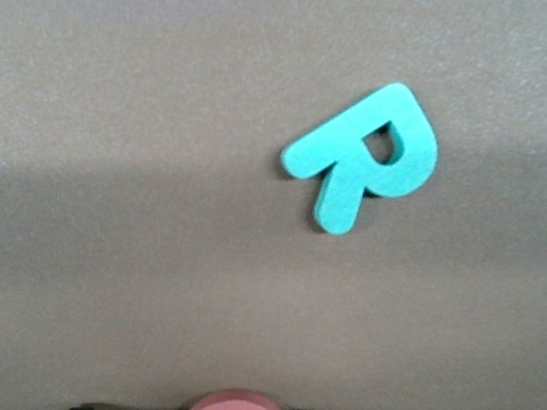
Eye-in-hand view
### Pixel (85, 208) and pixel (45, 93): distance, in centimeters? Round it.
Looks like 3 centimeters.

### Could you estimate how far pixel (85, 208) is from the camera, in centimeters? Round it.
Roughly 14 centimeters.

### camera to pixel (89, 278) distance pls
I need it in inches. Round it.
About 6 inches from the camera.

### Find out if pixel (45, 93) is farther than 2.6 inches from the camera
Yep.

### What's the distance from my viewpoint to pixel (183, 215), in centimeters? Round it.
Pixel (183, 215) sits about 14 centimeters away.

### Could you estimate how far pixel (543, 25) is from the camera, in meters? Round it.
Looks like 0.14 meters.

